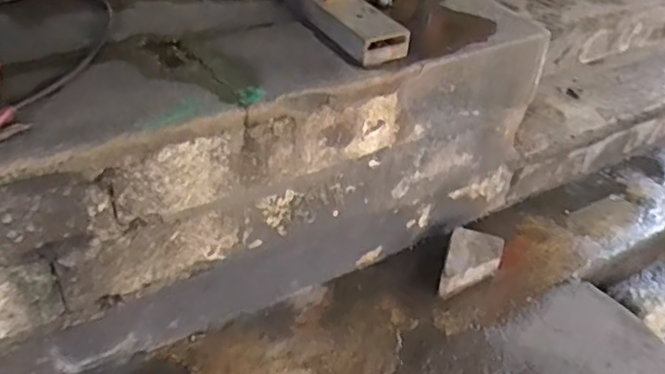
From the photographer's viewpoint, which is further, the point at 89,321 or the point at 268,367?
the point at 268,367

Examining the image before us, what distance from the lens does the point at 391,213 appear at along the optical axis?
5.213 feet

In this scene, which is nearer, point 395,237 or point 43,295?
point 43,295

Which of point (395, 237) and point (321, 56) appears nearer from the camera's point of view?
point (321, 56)

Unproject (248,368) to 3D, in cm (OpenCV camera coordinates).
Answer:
(-19.3, 41.9, 136.9)

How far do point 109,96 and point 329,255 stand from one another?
0.691m

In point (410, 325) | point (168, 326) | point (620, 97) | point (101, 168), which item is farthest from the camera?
point (620, 97)

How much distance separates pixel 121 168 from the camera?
108.3cm

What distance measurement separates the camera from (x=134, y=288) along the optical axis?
49.02 inches

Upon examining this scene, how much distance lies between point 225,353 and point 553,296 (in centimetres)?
87.7

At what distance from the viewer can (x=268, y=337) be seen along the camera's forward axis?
143.1cm

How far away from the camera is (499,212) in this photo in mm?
1839

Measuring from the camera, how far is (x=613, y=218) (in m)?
1.849

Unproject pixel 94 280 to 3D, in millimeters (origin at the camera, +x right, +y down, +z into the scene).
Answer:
(-472, 187, 1180)

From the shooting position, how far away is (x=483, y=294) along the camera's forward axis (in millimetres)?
1599

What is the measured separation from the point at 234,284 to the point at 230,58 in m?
0.523

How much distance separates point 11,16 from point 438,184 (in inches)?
43.78

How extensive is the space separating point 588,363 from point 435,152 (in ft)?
2.082

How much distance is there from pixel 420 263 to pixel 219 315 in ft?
1.895

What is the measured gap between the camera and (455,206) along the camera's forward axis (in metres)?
1.731

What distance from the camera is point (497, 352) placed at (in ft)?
4.780

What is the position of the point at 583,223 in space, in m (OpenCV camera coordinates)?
(0.772, 0.112, 1.826)

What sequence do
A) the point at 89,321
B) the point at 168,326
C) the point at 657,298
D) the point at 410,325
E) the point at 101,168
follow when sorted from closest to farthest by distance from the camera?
the point at 101,168
the point at 89,321
the point at 168,326
the point at 410,325
the point at 657,298
